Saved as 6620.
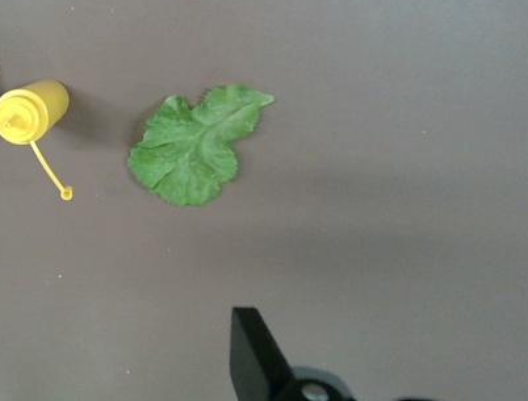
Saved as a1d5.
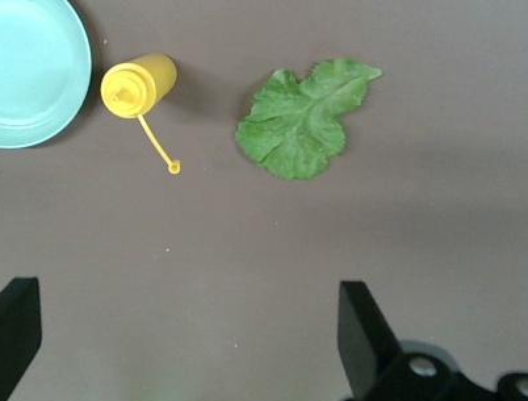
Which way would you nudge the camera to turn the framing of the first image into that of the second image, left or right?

Left.

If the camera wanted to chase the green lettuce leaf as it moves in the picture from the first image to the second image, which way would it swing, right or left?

Right.

